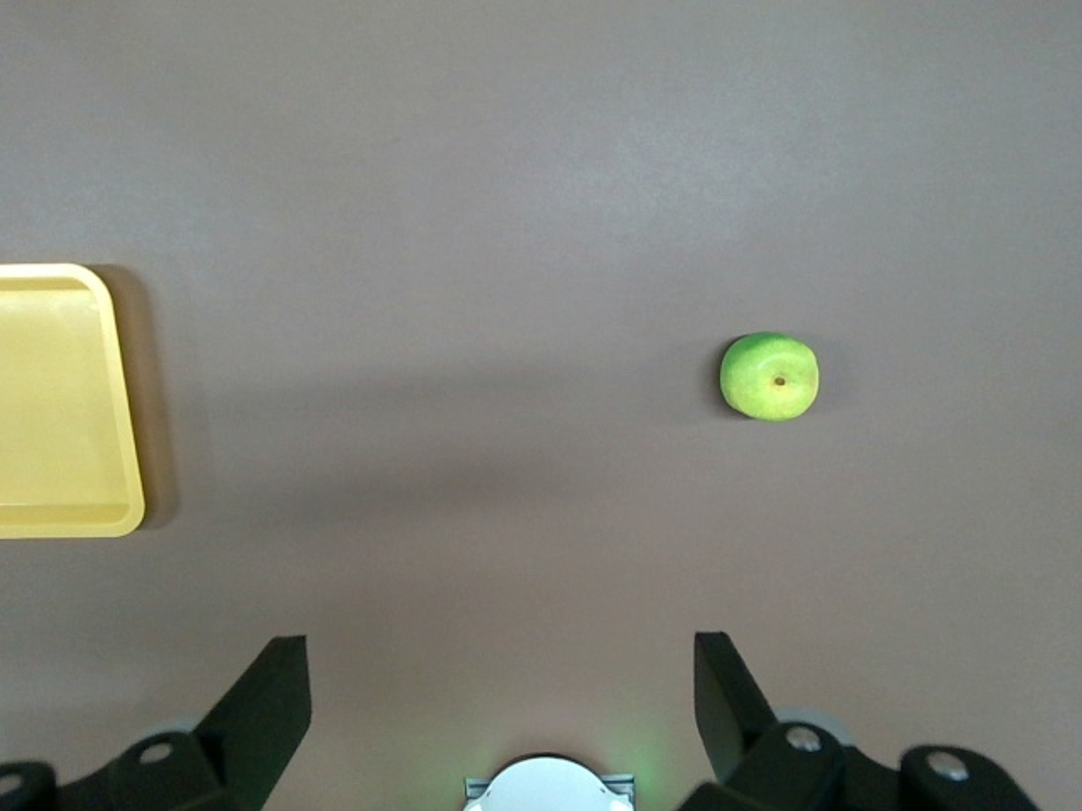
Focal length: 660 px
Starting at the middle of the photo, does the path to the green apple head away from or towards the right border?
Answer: Towards
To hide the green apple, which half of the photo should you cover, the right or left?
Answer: Right
